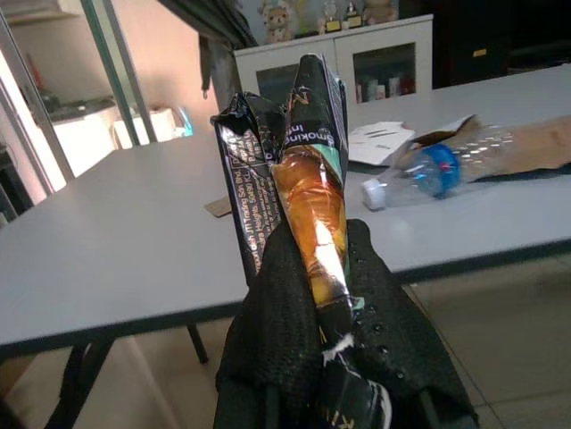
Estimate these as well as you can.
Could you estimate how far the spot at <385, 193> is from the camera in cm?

35.4 cm.

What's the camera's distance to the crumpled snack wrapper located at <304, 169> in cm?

7.9 cm.

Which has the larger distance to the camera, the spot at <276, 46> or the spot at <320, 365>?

The spot at <276, 46>.

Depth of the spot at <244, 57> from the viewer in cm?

118.1 cm.

